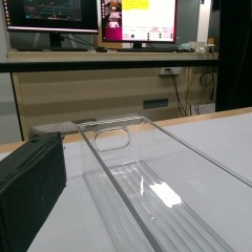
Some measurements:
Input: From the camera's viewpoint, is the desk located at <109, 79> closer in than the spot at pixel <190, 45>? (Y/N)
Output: Y
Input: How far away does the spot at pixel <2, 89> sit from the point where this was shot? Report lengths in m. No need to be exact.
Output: 1.29 metres
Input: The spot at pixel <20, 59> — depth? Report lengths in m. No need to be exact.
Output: 1.29 metres
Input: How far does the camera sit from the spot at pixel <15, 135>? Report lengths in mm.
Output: 1385 millimetres
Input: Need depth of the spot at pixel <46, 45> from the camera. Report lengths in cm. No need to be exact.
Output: 197 centimetres
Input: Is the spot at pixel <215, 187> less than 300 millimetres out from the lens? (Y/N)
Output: Y
